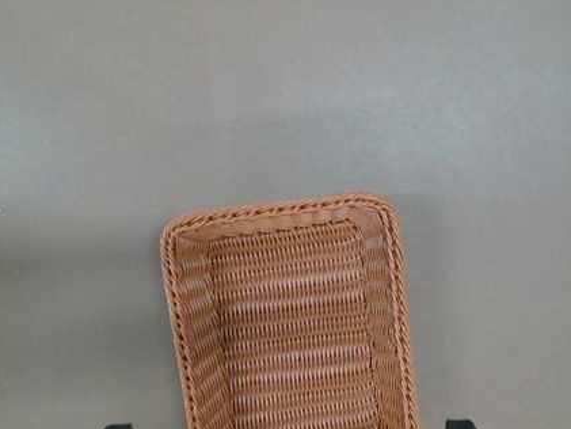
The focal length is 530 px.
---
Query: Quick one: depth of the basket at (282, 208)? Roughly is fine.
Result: ~530 millimeters
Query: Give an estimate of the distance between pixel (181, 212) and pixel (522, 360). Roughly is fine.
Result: ~426 millimeters
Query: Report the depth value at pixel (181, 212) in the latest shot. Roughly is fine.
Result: ~598 millimeters
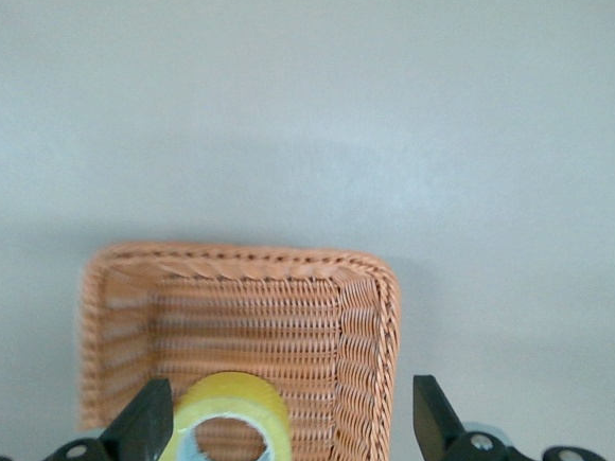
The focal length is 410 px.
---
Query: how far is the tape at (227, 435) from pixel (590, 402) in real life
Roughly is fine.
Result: ~345 millimeters
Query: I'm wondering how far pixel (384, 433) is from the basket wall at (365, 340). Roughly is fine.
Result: ~72 millimeters
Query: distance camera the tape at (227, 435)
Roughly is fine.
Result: ~366 millimeters
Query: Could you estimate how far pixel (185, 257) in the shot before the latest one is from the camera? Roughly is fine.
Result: ~562 millimeters
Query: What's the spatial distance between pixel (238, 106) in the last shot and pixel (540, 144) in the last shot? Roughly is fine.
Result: ~275 millimeters
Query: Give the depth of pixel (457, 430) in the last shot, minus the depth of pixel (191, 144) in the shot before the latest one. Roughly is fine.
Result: -481 millimeters
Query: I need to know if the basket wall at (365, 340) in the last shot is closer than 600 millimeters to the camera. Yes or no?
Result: Yes
